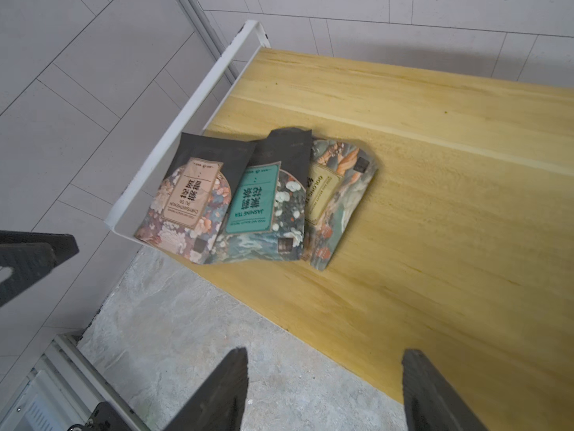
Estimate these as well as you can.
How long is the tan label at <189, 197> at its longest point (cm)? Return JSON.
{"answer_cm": 4.9}

